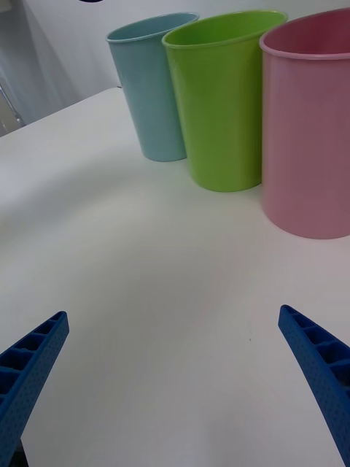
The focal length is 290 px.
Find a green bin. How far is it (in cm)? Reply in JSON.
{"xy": [223, 102], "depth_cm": 38.1}
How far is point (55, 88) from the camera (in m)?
1.417
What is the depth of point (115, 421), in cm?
27.0
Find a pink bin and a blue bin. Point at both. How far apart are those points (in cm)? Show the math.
Pink bin: at (310, 132), depth ≈ 29.3 cm
Blue bin: at (157, 87), depth ≈ 48.4 cm
Gap in the image plane ≈ 22.2 cm
Depth gap = 48.4 - 29.3 = 19.1 cm
Distance = √(gap in the image plane² + depth gap²) = √(22.2² + 19.1²) = 29.3 cm
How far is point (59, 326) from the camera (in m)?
0.145
